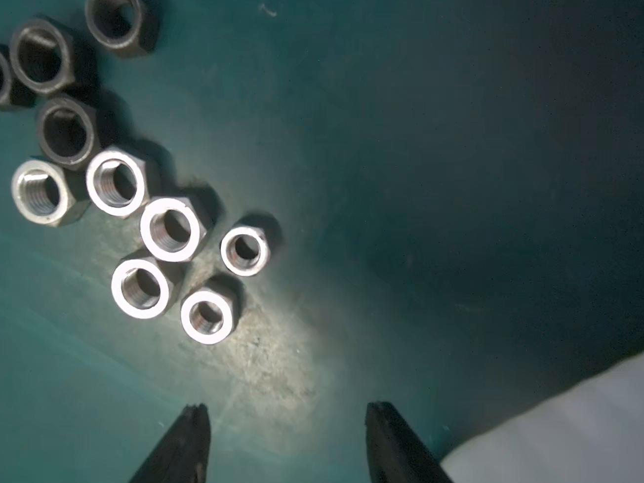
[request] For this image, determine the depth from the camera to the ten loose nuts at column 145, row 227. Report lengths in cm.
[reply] 11.8 centimetres
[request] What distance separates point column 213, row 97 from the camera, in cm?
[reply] 12.1 centimetres
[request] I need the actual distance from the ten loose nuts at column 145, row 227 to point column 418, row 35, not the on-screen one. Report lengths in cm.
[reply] 11.7 centimetres
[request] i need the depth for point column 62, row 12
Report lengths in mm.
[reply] 113 millimetres
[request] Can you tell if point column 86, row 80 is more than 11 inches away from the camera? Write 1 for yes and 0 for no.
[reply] 0
